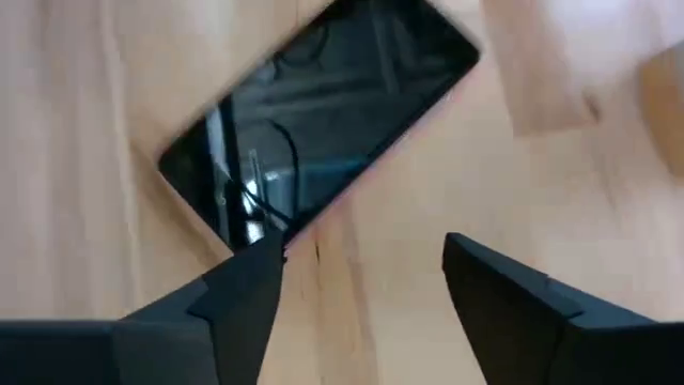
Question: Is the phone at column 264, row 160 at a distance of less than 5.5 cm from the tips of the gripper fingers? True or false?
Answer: False.

